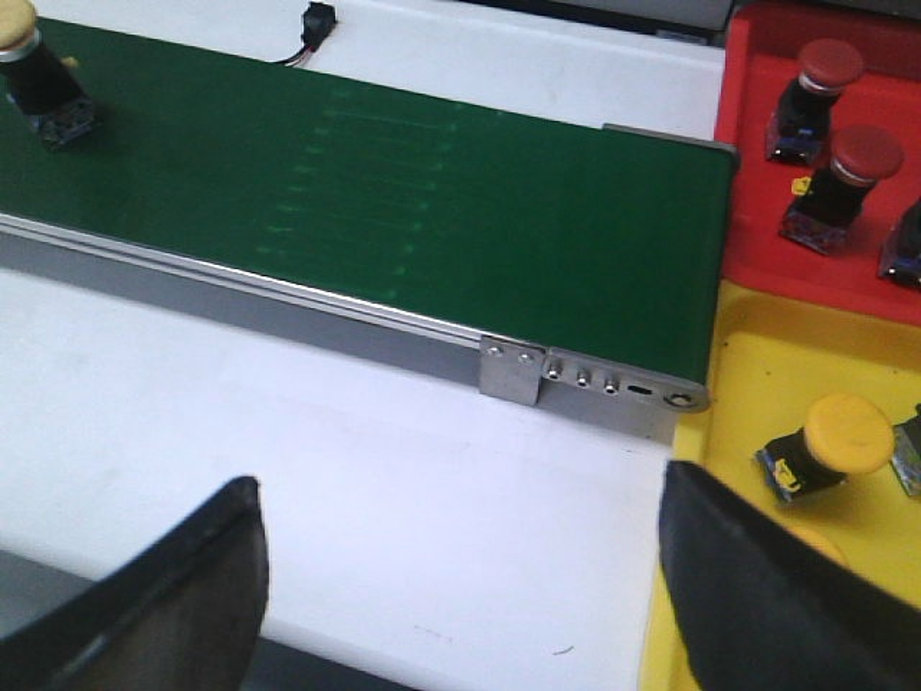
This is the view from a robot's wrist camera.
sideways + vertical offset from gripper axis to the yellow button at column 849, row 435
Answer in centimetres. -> Right: 17.0cm, then down: 8.4cm
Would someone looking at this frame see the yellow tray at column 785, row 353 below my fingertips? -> No
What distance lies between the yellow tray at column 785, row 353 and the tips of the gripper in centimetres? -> 35.8cm
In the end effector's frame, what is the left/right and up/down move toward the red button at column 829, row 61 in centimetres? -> Right: 21.8cm, then up: 7.1cm
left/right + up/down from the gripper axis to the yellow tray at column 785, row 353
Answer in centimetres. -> Right: 18.8cm, then down: 9.0cm
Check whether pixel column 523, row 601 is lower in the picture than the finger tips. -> Yes
